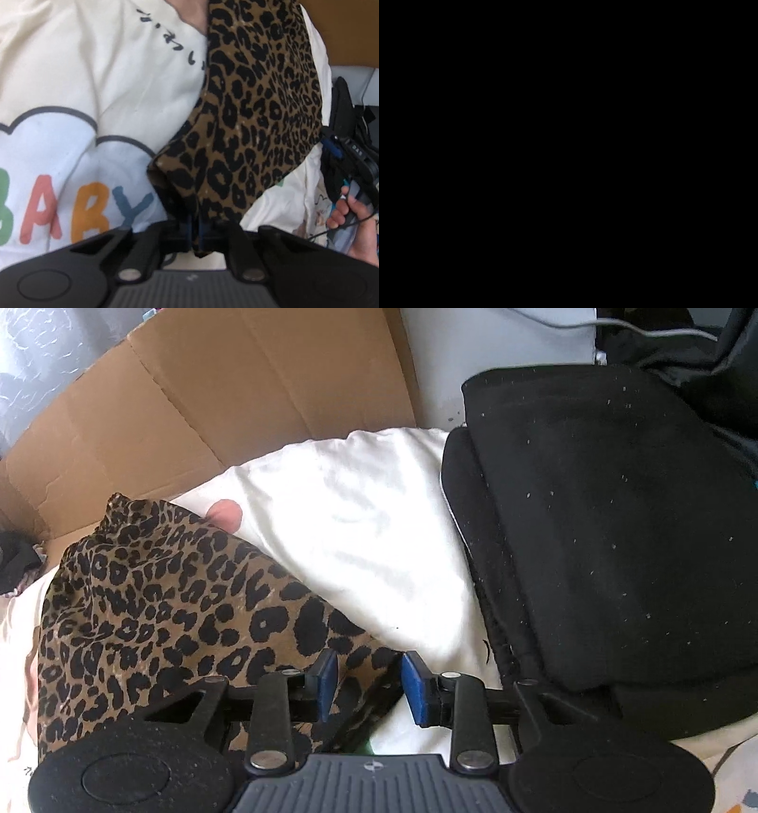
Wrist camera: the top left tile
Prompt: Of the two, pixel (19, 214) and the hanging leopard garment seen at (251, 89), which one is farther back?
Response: The hanging leopard garment seen at (251, 89) is further.

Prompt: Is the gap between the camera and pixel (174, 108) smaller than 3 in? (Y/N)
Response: N

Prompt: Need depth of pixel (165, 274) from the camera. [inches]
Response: That's 2.3 in.

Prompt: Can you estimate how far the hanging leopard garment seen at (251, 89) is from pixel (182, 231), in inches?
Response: My estimate is 6.4 in.

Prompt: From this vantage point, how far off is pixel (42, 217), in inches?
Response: It's about 4.2 in away.

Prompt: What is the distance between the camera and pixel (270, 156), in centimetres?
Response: 24.3 cm, roughly.

